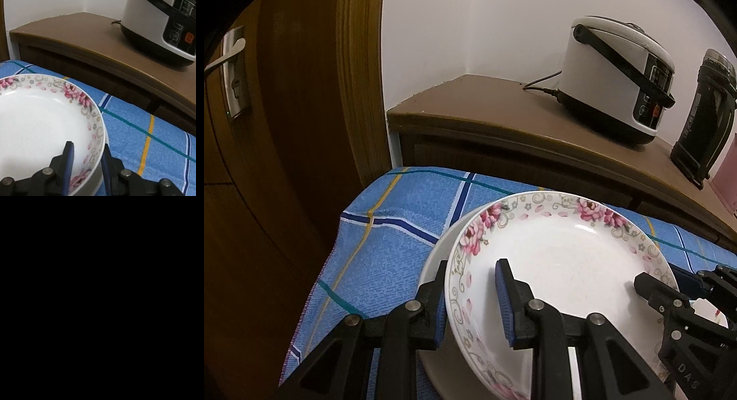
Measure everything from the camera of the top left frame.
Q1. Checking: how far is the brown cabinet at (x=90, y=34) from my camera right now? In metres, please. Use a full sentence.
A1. The range from the camera to the brown cabinet at (x=90, y=34) is 0.283 metres.

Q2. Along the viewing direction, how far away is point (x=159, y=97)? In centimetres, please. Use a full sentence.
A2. Point (x=159, y=97) has a depth from the camera of 21.5 centimetres.

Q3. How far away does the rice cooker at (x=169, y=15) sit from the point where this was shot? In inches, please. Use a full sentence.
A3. The rice cooker at (x=169, y=15) has a depth from the camera of 7.0 inches.

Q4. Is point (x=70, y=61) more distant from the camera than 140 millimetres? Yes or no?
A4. yes

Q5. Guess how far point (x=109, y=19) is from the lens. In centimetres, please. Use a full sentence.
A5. From the lens, point (x=109, y=19) is about 45.5 centimetres away.

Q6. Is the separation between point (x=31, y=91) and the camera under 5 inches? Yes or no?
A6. no

